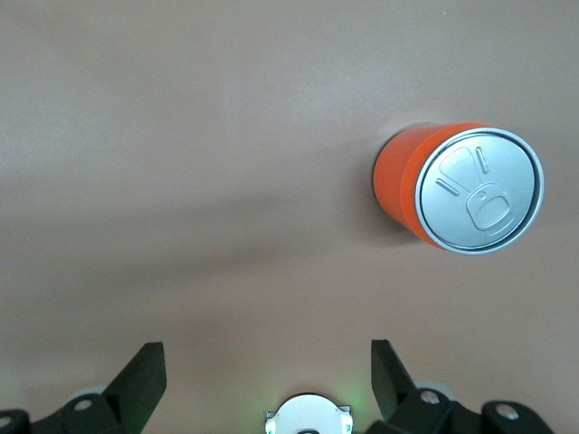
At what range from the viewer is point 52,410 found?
772 millimetres

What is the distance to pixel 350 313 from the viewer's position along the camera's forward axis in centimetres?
70.5

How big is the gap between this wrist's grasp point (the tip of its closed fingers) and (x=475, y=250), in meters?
0.385

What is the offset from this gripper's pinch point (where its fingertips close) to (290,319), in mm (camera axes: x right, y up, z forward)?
(9, -146, 547)

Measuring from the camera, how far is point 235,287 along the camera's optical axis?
697 millimetres

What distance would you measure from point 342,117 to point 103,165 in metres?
0.447

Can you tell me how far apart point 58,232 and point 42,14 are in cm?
38.5

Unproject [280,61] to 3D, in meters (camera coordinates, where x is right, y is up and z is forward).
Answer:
(-0.020, 0.271, 0.599)

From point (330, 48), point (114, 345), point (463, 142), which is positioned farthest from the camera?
point (114, 345)

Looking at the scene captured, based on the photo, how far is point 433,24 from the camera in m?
0.582

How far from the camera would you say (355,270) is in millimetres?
684

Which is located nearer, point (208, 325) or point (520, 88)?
point (520, 88)

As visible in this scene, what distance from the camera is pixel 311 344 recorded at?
723mm

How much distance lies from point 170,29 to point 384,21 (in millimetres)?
361

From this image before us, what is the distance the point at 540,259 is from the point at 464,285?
5.96 inches

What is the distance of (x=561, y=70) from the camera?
1.955 ft

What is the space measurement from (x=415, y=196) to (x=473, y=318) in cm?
40.9

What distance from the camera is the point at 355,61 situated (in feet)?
1.961

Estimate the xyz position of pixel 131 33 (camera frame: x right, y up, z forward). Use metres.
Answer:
(-0.273, 0.317, 0.592)

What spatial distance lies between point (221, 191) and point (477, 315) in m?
0.564

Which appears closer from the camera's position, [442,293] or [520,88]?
[520,88]

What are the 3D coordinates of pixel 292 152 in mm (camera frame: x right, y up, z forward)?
(2, 120, 635)

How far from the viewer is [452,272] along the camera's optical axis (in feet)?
2.236

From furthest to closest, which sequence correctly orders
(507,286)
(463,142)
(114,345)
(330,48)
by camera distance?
(114,345)
(507,286)
(330,48)
(463,142)

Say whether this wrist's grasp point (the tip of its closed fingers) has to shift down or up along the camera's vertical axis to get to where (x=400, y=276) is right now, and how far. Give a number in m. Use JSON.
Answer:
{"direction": "down", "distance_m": 0.054}

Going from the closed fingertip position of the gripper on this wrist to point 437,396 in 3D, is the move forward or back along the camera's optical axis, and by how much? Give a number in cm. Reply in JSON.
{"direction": "back", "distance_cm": 6.3}

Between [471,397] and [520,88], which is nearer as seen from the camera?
[520,88]
